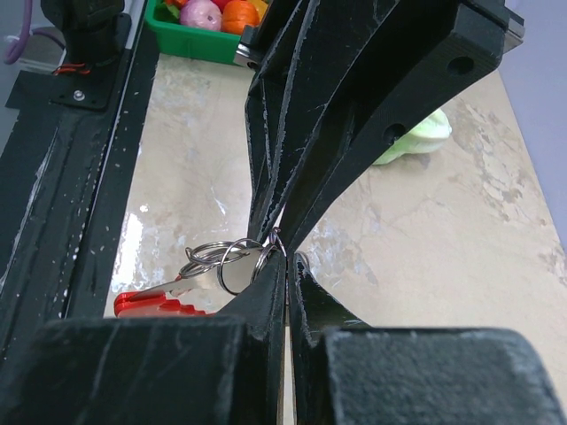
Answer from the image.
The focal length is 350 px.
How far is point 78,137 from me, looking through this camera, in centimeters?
46.0 centimeters
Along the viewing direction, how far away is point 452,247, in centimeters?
54.1 centimeters
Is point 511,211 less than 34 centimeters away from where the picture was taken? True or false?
False
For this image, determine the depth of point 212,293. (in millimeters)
423 millimeters
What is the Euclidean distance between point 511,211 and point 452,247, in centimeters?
16.1 centimeters
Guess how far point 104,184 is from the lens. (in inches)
17.6 inches
